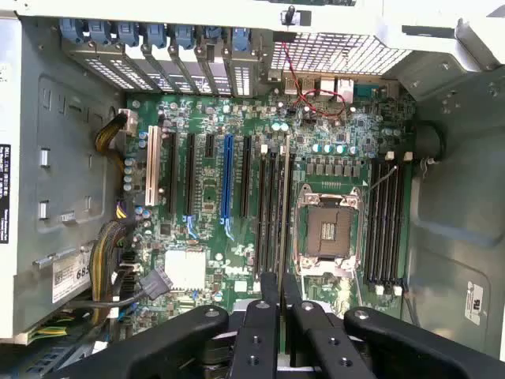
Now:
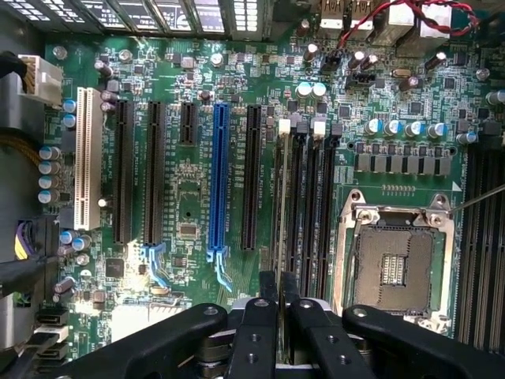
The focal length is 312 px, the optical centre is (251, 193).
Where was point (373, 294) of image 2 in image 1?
[316, 245]
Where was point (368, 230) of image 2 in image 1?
[313, 207]
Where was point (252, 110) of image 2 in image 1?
[246, 138]
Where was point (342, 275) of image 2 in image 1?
[298, 234]
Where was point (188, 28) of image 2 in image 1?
[210, 90]
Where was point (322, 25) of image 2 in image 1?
[285, 92]
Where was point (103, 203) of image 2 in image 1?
[161, 190]
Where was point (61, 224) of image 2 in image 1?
[135, 203]
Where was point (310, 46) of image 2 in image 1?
[279, 103]
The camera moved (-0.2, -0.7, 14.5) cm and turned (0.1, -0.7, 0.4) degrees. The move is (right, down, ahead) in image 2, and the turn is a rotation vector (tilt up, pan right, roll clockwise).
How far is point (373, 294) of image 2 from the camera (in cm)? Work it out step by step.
In image 1: (316, 245)
Lens distortion: small
Without the rotation = (316, 245) rotated by (-0.1, 0.7, -0.4) degrees = (320, 245)
Parallax in x = 320 − 373 = -53 px
Pixels from centre = 320 − 251 = 69 px
Depth = (focal length × move right − pixels from centre × move ahead) ÷ parallax = (312 × (-0.2) − 69 × 14.5) ÷ (-53) = (-62.4 − 1000.5) ÷ (-53) = -1062.9 ÷ (-53) = 20.1 cm
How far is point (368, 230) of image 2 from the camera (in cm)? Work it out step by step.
In image 1: (313, 207)
Lens distortion: small
Without the rotation = (313, 207) rotated by (-0.1, 0.7, -0.4) degrees = (317, 207)
Parallax in x = 317 − 368 = -51 px
Pixels from centre = 317 − 251 = 66 px
Depth = (focal length × move right − pixels from centre × move ahead) ÷ parallax = (312 × (-0.2) − 66 × 14.5) ÷ (-51) = (-62.4 − 957) ÷ (-51) = -1019.4 ÷ (-51) = 20.0 cm
